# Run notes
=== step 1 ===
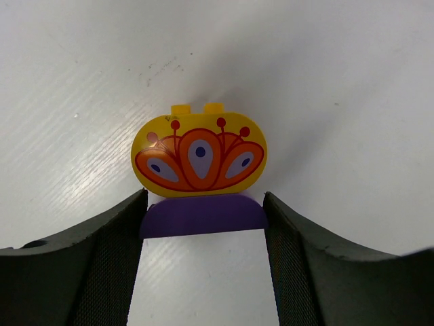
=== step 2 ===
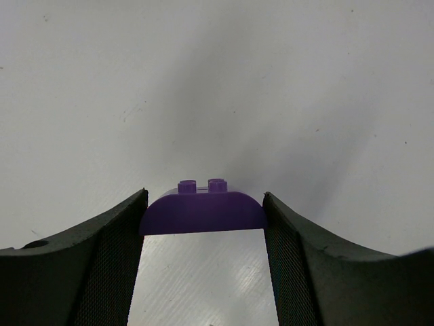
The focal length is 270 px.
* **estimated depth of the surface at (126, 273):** 111 mm.
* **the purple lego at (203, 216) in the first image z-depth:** 122 mm.
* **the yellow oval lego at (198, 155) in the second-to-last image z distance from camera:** 121 mm.
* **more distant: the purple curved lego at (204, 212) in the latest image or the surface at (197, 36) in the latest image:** The surface at (197, 36) in the latest image.
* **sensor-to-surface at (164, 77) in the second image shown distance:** 322 mm.
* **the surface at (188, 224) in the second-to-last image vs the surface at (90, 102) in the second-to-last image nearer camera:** The surface at (188, 224) in the second-to-last image.
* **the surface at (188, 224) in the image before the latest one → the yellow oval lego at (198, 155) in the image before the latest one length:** 32 mm.
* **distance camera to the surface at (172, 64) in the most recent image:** 324 mm.
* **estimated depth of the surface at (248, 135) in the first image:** 123 mm.
